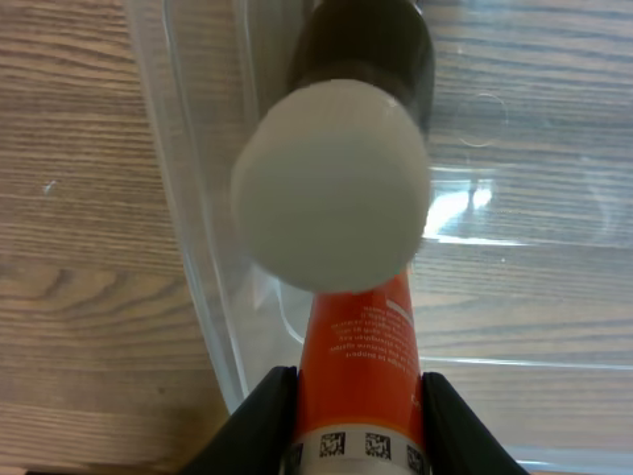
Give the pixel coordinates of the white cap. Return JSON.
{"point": [331, 188]}

